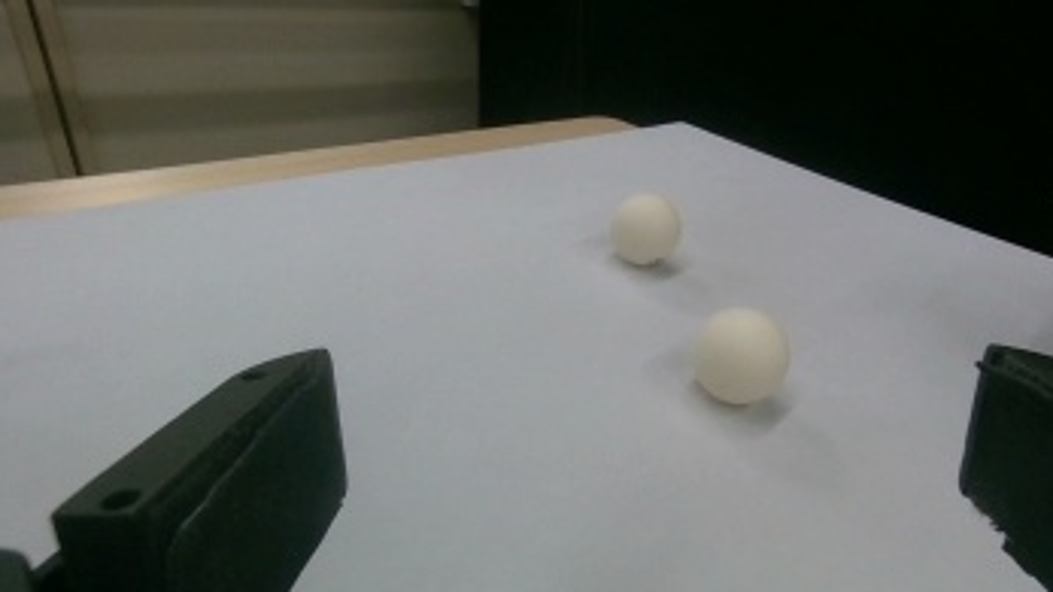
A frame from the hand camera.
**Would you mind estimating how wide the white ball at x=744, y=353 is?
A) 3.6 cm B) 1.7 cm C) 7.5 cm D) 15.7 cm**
A

